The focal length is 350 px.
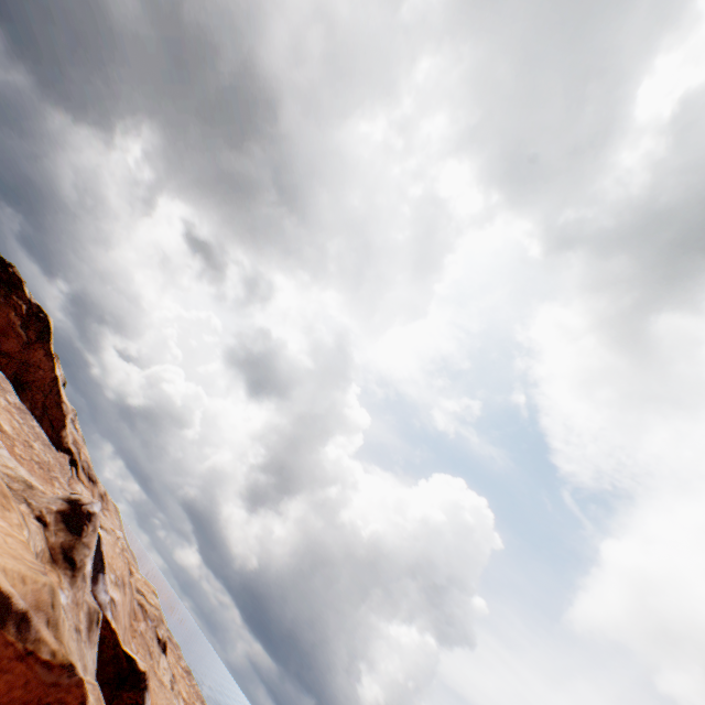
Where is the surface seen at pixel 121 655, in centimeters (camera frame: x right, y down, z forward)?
(-1574, 2070, 2405)

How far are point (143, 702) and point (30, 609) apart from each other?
81.6 feet

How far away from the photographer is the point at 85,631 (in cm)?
1914

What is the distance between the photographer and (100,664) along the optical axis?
23875 millimetres

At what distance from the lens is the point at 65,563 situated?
63.2 ft

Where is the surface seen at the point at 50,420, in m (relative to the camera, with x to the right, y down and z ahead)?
(-37.29, 8.35, 43.47)

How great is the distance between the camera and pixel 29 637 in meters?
7.27

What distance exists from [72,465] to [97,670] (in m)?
30.0

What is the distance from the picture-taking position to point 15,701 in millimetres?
7004

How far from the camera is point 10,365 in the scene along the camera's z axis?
3931 centimetres

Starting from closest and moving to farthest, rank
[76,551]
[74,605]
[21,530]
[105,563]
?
[21,530], [74,605], [76,551], [105,563]

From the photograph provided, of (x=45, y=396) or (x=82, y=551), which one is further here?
(x=45, y=396)

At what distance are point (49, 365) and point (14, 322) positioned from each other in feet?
19.9

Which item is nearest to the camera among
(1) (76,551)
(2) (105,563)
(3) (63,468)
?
(1) (76,551)

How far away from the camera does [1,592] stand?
6758 mm

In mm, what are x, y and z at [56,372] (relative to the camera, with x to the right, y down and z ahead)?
(-36525, 2517, 43531)

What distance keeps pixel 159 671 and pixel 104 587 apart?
13.8 meters

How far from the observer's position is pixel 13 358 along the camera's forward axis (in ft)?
131

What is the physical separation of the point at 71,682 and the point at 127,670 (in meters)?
23.3

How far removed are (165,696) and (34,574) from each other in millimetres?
34471

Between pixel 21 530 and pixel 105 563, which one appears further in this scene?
pixel 105 563

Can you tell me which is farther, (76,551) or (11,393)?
(11,393)

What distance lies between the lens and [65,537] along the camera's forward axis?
2003 centimetres
